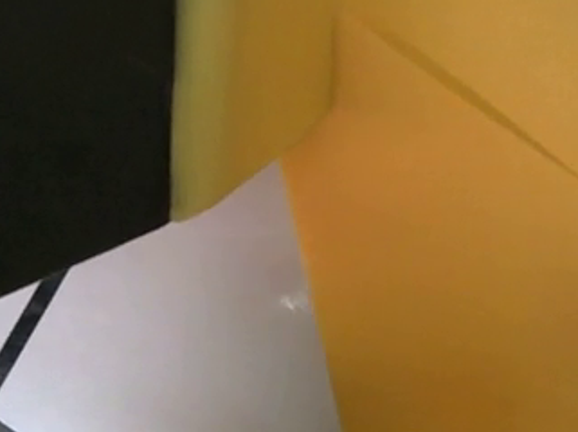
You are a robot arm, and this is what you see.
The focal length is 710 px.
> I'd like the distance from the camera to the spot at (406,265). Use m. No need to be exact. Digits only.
0.13
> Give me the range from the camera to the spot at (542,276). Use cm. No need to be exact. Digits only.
12
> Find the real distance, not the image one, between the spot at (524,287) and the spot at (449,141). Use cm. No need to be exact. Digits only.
3
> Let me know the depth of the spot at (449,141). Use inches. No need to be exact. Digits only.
5
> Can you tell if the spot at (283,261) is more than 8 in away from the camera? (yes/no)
no
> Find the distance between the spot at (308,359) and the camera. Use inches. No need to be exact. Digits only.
5
